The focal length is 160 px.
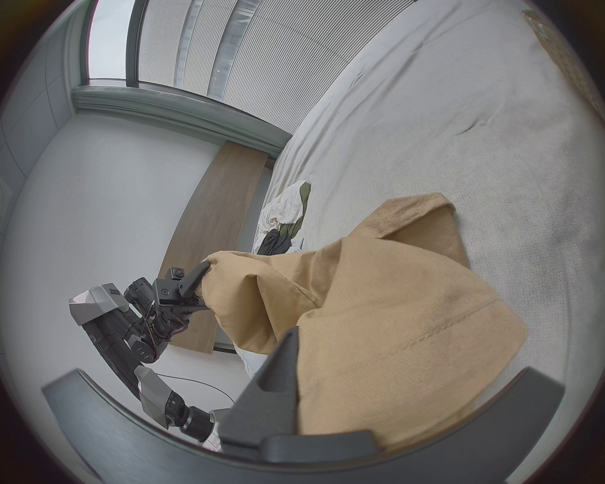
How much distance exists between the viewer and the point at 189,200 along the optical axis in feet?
2.988

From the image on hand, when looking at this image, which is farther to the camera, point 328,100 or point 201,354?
point 201,354

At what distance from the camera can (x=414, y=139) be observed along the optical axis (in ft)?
0.601

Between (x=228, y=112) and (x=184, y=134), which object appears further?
(x=184, y=134)

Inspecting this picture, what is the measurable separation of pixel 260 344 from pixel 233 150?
1419 millimetres

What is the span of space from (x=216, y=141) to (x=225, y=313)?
1.505 metres

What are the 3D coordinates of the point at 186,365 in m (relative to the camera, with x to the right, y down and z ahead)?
(-0.643, 0.678, 0.650)

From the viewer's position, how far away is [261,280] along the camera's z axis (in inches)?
5.98

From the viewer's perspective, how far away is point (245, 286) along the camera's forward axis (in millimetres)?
159

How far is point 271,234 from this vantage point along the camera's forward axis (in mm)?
531

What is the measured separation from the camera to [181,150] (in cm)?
100.8

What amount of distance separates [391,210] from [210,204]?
1091 mm

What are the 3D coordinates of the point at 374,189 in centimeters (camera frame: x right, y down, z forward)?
(11.4, -8.5, 24.0)

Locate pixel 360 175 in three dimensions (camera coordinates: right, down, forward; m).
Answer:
(0.107, -0.126, 0.280)

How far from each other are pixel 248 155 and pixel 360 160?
1.218 m

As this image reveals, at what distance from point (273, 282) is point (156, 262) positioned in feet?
3.361

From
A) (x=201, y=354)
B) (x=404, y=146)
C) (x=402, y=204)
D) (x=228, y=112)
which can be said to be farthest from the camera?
(x=228, y=112)

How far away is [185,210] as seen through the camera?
0.877 m

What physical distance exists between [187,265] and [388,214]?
992 mm

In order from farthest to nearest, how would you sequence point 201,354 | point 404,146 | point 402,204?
point 201,354 → point 404,146 → point 402,204

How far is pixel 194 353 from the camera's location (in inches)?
27.50

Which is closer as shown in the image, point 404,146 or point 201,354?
point 404,146

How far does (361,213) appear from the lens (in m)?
0.253
